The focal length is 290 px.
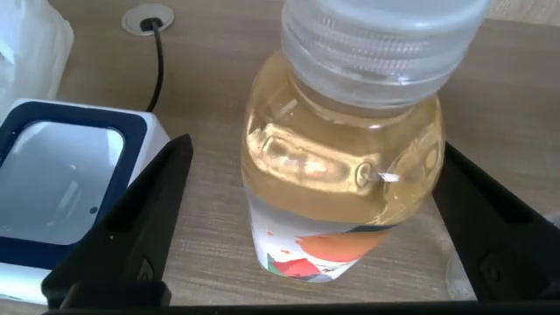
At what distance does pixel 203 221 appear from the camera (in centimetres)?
21.8

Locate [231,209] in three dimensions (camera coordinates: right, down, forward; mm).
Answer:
(-38, 43, 225)

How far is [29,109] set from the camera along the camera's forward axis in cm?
19.6

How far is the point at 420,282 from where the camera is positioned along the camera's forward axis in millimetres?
199

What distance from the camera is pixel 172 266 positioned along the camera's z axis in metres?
0.20

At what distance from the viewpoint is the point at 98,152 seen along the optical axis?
194 millimetres

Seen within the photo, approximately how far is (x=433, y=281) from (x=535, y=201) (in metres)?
0.12

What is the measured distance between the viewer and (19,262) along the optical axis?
141 mm

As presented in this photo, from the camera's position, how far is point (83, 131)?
0.642ft

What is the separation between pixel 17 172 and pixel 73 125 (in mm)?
43

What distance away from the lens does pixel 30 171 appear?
18.4 cm

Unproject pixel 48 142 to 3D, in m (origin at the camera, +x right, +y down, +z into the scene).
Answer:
(-0.157, -0.009, 0.193)

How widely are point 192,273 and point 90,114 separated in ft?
0.43

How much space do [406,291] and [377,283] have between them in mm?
20

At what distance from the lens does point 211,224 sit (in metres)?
0.22

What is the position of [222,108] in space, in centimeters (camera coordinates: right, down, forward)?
(-5.4, -4.6, 27.4)

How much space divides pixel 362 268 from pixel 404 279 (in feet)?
0.10
